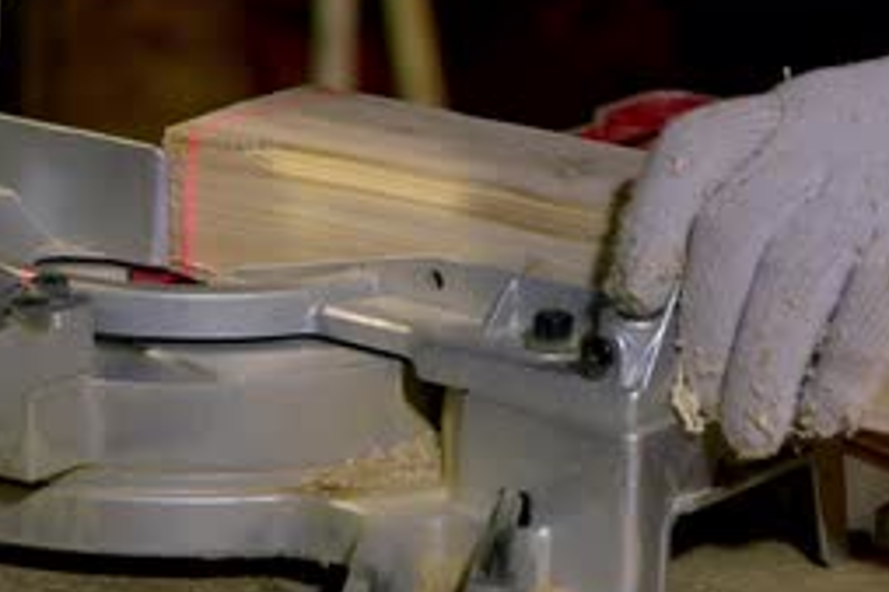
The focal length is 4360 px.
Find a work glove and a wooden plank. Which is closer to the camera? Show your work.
Work glove: at (883, 208), depth ≈ 138.1 cm
Wooden plank: at (386, 187), depth ≈ 153.3 cm
Depths: 138.1 < 153.3
Closer to the camera: work glove
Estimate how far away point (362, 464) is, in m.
1.439
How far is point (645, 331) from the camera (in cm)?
139.6
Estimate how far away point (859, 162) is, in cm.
138.8
